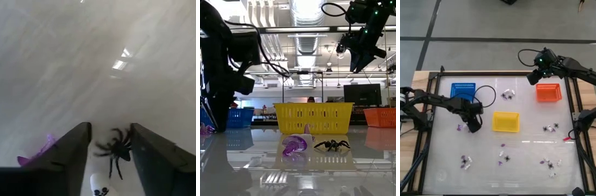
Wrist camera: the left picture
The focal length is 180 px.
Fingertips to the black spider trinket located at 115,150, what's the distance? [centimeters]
1.9 cm

